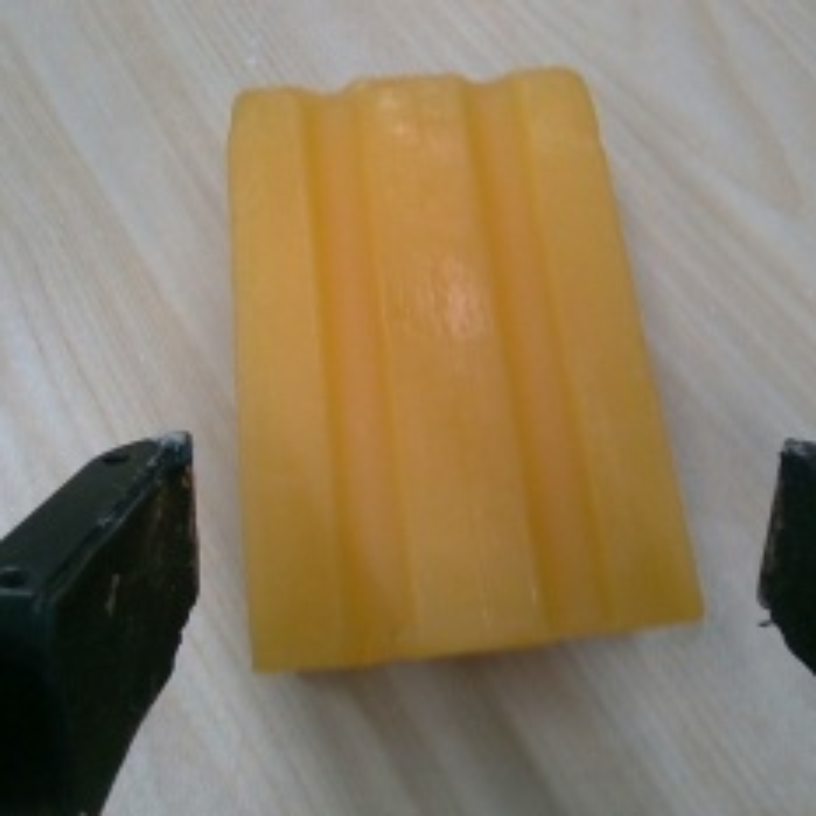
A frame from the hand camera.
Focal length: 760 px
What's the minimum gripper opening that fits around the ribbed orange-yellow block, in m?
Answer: 0.069
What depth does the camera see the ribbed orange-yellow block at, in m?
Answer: 0.122
